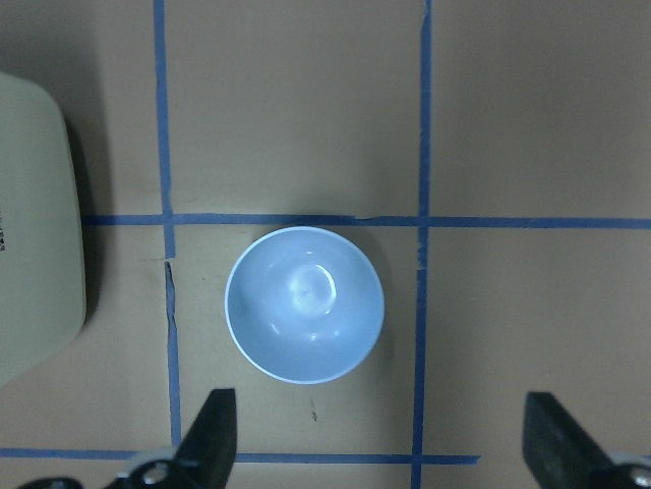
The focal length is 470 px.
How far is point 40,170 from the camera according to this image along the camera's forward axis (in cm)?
38.9

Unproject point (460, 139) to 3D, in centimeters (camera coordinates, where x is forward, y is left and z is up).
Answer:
(43.8, -12.3, 10.0)

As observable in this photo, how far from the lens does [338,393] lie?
474mm

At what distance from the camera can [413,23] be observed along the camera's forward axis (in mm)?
425

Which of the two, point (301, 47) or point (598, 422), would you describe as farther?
point (598, 422)

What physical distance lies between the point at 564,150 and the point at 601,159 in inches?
1.44

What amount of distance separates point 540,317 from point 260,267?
10.79 inches

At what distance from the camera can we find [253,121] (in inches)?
17.24

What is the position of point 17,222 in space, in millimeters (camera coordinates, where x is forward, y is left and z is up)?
(355, 234, 18)

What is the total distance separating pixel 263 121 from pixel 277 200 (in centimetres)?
7.3

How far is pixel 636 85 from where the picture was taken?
430mm

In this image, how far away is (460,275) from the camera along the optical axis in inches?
17.91

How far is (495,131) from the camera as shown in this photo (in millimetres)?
436

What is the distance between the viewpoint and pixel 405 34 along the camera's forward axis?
427 mm

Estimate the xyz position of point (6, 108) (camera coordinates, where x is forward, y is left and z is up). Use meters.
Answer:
(0.350, 0.240, 0.103)

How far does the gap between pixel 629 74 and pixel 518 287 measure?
218mm

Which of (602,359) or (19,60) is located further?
(602,359)

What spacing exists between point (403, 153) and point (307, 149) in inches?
3.52

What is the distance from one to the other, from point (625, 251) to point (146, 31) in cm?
49.1

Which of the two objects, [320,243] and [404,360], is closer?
[320,243]

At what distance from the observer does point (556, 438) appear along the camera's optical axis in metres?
0.12
